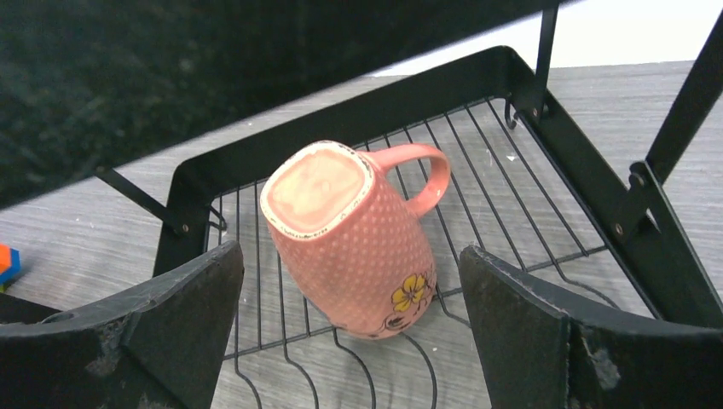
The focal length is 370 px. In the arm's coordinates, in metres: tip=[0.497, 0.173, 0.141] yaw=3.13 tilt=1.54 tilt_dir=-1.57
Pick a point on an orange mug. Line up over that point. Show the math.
Orange mug: at (344, 227)
Where the gripper would land: (364, 279)
Gap right in the picture ≈ 0.000 m
Gap up in the picture ≈ 0.009 m
Picture right, in the arm's axes = (cos(yaw), sin(yaw)) = (cos(3.13), sin(3.13)) = (-1.000, 0.012)
Picture up, in the arm's axes = (-sin(yaw), cos(yaw)) = (-0.012, -1.000)
Move = gap right × picture right + gap up × picture up = 0.000 × (-1.000, 0.012) + 0.009 × (-0.012, -1.000) = (0.000, -0.009) m
New position = tip + move = (0.497, 0.173) + (0.000, -0.009) = (0.497, 0.164) m
Length of the move = √(0.000² + (-0.009)²) = 0.009 m
Lined up before the move (within 0.02 m)? 0.009 < 0.02, so yes
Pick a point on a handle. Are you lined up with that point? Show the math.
Handle: at (400, 153)
Where the gripper would land: (364, 279)
Gap right in the picture ≈ 0.024 m
Gap up in the picture ≈ 0.057 m
Picture right, in the arm's axes = (cos(yaw), sin(yaw)) = (cos(3.13), sin(3.13)) = (-1.000, 0.012)
Picture up, in the arm's axes = (-sin(yaw), cos(yaw)) = (-0.012, -1.000)
Move = gap right × picture right + gap up × picture up = 0.024 × (-1.000, 0.012) + 0.057 × (-0.012, -1.000) = (-0.025, -0.057) m
New position = tip + move = (0.497, 0.173) + (-0.025, -0.057) = (0.472, 0.116) m
Length of the move = √((-0.025)² + (-0.057)²) = 0.062 m
Lined up (within 0.02 m)? 0.062 ≥ 0.02, so no
